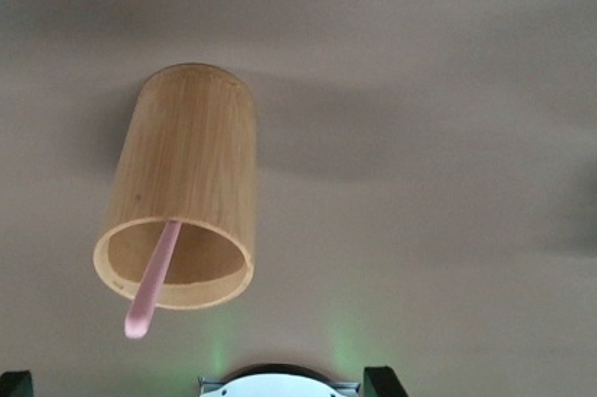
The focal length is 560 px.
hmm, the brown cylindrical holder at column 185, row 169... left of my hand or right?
Left for the brown cylindrical holder at column 185, row 169.

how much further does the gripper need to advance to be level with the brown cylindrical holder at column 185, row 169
Around 132 mm forward.

